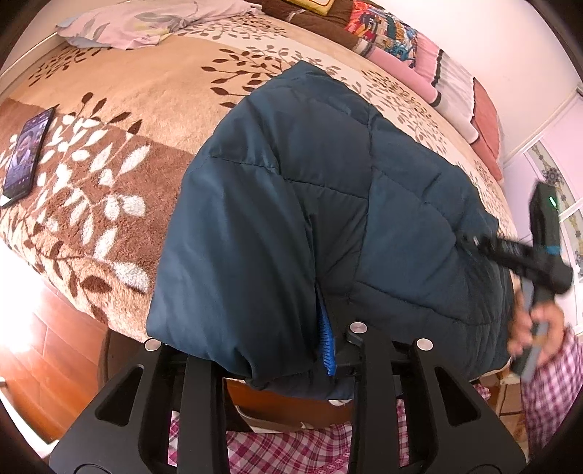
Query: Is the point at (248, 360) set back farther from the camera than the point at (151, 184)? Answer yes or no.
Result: no
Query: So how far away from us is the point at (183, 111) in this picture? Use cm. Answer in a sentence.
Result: The range from the camera to the point at (183, 111) is 21.6 centimeters.
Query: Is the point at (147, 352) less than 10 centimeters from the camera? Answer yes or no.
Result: yes
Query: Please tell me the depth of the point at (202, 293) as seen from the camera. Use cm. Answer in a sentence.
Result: The depth of the point at (202, 293) is 6.8 centimeters.
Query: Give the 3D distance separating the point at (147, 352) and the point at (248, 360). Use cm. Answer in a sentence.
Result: The point at (147, 352) and the point at (248, 360) sit about 3.8 centimeters from each other.
